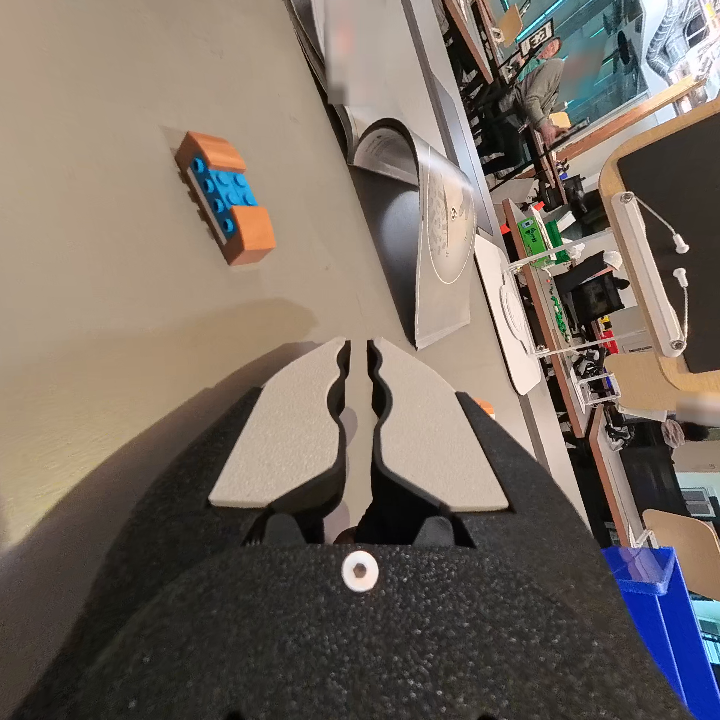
depth reading for point (37, 282)	0.086 metres
which nearer point (432, 339) or point (533, 113)	point (432, 339)
point (233, 1) distance from viewpoint	0.173 metres
measured distance point (533, 113) to point (186, 499)	4.166 metres
range to point (257, 425)	0.082 metres
distance from point (432, 339) to point (37, 282)	0.223 metres
straight-line distance point (257, 425) to point (386, 482)	0.038 metres
